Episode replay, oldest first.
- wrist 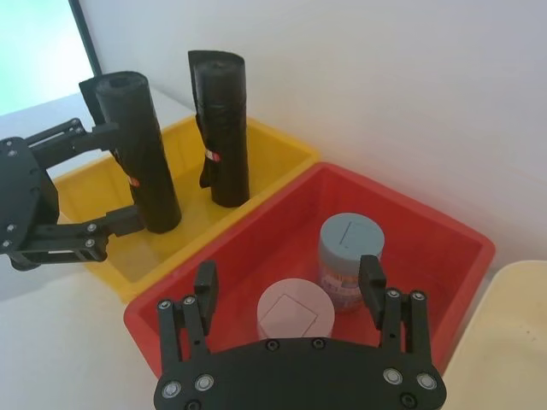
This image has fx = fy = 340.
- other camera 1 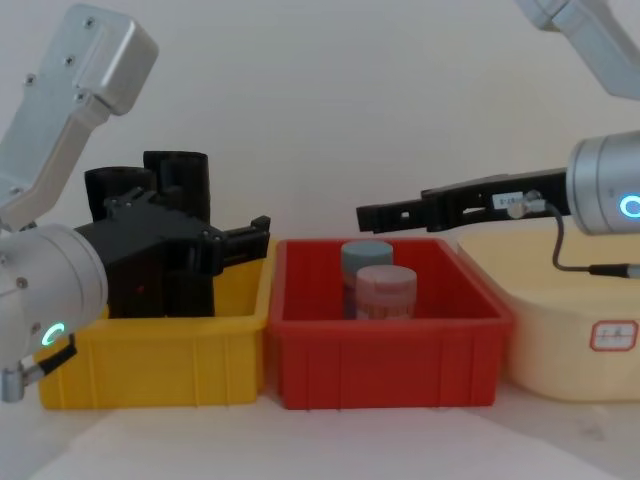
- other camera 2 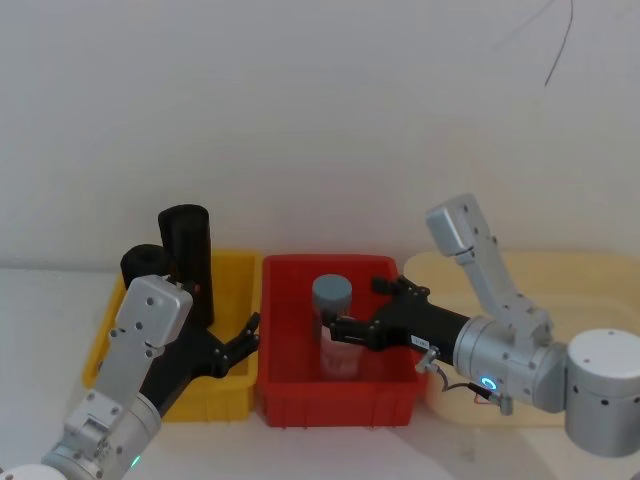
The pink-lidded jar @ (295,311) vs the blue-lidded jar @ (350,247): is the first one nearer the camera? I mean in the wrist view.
yes
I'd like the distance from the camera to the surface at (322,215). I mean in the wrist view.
It's roughly 37.0 centimetres from the lens.
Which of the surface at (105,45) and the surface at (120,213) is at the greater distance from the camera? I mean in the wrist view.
The surface at (105,45), by depth.
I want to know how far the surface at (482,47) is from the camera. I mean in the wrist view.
Depth: 25.5 centimetres.
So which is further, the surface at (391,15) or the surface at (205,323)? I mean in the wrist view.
It would be the surface at (391,15).
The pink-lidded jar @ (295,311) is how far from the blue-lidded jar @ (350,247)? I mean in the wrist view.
Best guess: 6.8 centimetres.
